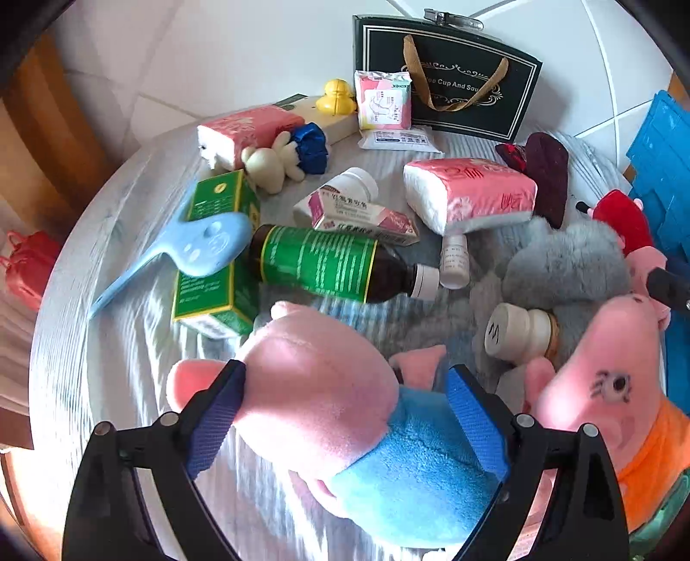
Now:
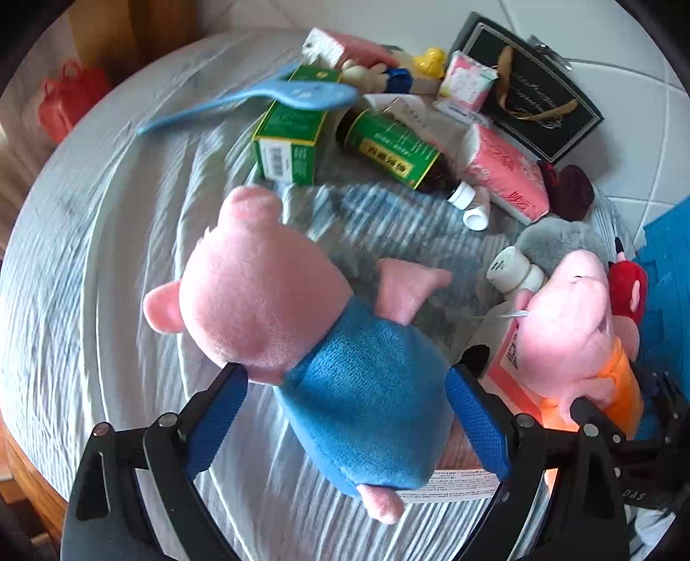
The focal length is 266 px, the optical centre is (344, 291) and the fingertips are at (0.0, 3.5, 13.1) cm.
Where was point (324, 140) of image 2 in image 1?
[248, 284]
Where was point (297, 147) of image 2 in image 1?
[218, 314]
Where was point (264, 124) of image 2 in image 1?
[177, 299]
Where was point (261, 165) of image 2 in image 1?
[201, 333]
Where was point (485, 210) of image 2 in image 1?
[462, 257]
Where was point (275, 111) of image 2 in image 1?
[182, 279]
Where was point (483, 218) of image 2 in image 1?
[462, 273]
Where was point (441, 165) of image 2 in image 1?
[383, 261]
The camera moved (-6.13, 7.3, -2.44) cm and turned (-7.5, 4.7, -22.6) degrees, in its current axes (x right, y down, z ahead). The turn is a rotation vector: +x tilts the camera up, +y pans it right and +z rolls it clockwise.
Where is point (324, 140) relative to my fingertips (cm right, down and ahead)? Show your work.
Same point in image 1: (248, 284)
Lens distortion: significant, but it mostly cancels in the depth
Corrected for the turn = (248, 284) rotated by (7.5, -4.7, 22.6) degrees = (238, 206)
Parallax in x = 238 - 324 = -86 px
Pixels from centre = 238 - 344 = -106 px
Depth = (focal length * move right - pixels from centre * move ahead) / parallax = (266 * (-6.13) - (-106) * (-2.44)) / (-86) = (-1630.58 - 258.64) / (-86) = -1889.22 / (-86) = 22.0 cm
Right of the camera: about -1.8 cm
Down from the camera: about -14.2 cm
From the fingertips = (right, down, depth) - fingertips = (-1.8, -14.2, 22.0) - (0.0, 3.5, 13.1) = (-1.8, -17.7, 8.9) cm
Between the fingers? no
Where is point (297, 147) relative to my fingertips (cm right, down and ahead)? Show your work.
Same point in image 1: (218, 314)
Lens distortion: significant, but it mostly cancels in the depth
Corrected for the turn = (218, 314) rotated by (7.5, -4.7, 22.6) degrees = (197, 223)
Parallax in x = 197 - 297 = -100 px
Pixels from centre = 197 - 344 = -147 px
Depth = (focal length * move right - pixels from centre * move ahead) / parallax = (266 * (-6.13) - (-147) * (-2.44)) / (-100) = (-1630.58 - 358.68) / (-100) = -1989.26 / (-100) = 19.9 cm
Right of the camera: about -4.0 cm
Down from the camera: about -12.3 cm
From the fingertips = (right, down, depth) - fingertips = (-4.0, -12.3, 19.9) - (0.0, 3.5, 13.1) = (-4.0, -15.8, 6.8) cm
Between the fingers? no
